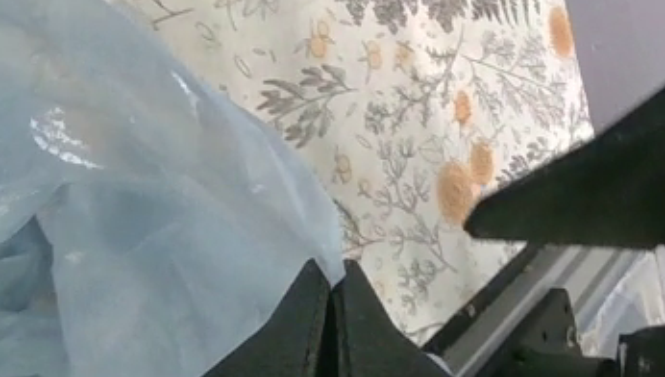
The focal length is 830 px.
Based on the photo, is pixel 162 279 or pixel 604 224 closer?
pixel 162 279

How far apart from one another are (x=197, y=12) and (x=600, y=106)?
489mm

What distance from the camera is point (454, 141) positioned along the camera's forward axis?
0.506m

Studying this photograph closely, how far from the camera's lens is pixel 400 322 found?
1.473 ft

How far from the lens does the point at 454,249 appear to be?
49.7cm

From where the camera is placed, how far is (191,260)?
0.174m

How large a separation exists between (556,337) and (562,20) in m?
0.251

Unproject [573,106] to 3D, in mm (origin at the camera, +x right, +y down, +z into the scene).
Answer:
(193, -65, 655)

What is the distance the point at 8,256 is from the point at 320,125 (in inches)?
9.24

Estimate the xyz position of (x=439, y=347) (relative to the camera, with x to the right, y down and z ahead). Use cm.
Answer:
(6.2, 9.1, 47.7)

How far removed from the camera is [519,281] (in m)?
0.556

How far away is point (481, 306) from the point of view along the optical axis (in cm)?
51.7

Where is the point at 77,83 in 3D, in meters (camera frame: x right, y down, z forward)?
(-0.054, -0.022, 0.176)

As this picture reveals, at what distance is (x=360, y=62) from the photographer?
1.433 feet

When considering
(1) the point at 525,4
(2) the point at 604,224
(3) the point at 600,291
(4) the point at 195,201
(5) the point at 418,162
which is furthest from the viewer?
(3) the point at 600,291

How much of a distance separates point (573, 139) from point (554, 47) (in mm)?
74

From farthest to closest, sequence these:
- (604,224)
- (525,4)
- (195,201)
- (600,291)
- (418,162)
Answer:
(600,291) > (525,4) > (418,162) > (604,224) > (195,201)

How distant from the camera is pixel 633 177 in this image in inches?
9.19

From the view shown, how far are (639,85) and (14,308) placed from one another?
634mm

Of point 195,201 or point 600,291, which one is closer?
point 195,201

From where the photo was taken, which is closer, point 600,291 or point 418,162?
point 418,162

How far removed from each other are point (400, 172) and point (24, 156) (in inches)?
12.01

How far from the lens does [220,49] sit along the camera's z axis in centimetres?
35.9
